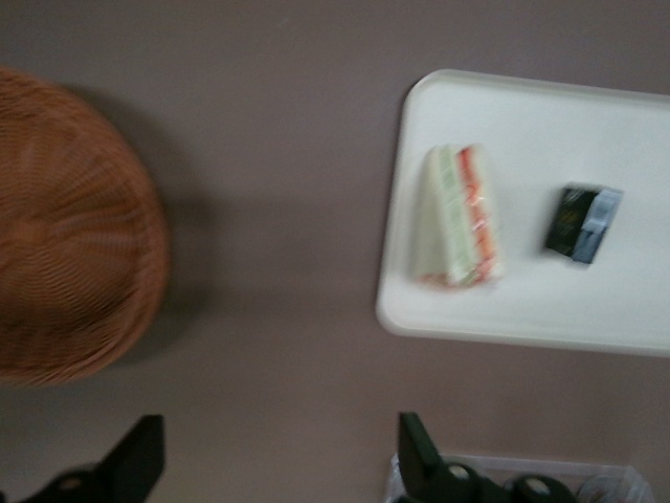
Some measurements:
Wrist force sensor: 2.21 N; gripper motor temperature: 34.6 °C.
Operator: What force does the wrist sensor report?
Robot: 2.21 N
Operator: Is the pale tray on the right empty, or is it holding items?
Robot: Holding items
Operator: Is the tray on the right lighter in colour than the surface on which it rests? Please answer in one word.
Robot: Yes
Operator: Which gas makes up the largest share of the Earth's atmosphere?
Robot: Nitrogen
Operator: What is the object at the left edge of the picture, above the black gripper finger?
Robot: It is a round, reddish-brown wicker basket.
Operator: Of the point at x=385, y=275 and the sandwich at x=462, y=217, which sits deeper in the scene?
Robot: point at x=385, y=275
